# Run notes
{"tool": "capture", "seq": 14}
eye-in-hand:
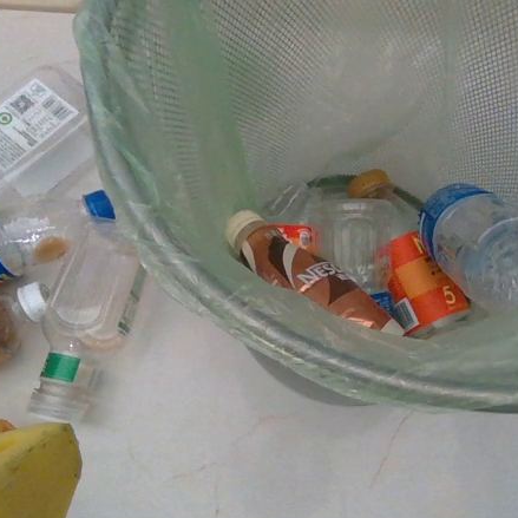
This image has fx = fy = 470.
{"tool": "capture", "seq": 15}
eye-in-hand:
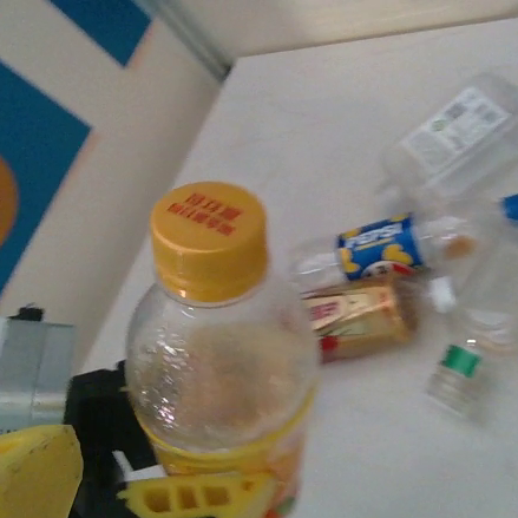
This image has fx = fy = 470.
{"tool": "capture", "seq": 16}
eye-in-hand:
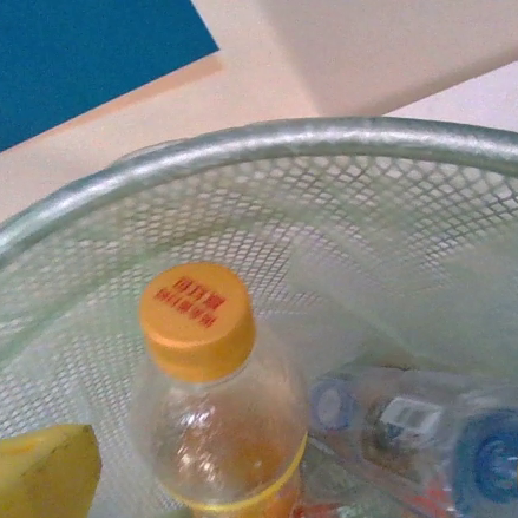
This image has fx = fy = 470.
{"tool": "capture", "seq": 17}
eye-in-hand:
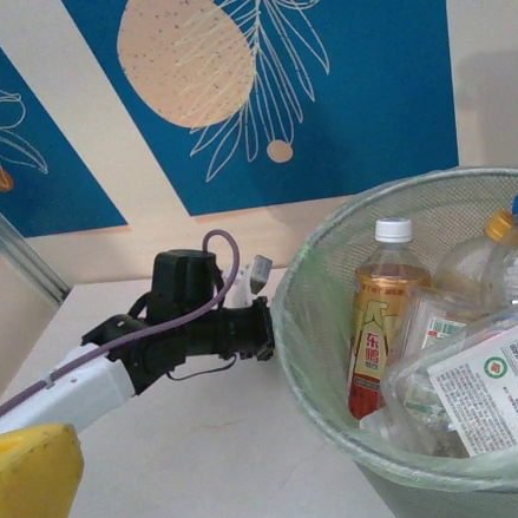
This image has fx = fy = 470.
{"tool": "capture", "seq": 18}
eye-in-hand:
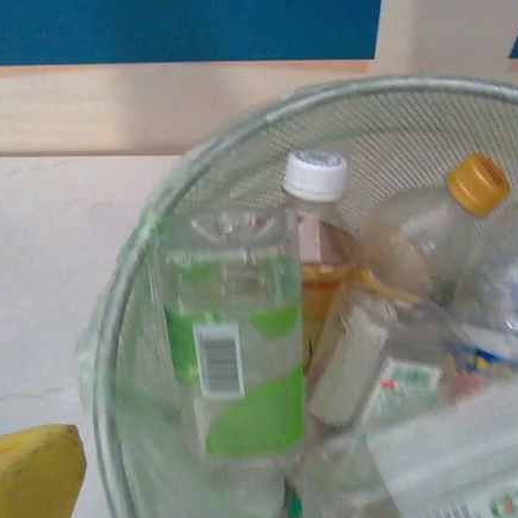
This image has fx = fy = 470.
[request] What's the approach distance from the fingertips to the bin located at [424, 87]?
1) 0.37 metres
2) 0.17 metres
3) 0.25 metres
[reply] 2) 0.17 metres
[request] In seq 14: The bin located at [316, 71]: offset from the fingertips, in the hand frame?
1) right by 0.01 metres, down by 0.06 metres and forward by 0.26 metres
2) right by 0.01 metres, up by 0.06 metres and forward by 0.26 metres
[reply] 2) right by 0.01 metres, up by 0.06 metres and forward by 0.26 metres
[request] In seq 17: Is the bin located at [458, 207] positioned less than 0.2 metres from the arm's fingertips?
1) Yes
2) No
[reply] 2) No
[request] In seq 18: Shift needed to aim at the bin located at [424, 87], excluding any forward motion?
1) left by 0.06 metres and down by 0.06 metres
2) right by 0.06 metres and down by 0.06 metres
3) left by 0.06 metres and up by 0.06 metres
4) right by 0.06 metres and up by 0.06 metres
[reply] 4) right by 0.06 metres and up by 0.06 metres
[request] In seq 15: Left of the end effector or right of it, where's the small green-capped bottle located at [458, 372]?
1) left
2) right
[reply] 2) right
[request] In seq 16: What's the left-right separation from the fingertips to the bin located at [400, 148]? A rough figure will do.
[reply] right by 0.02 metres
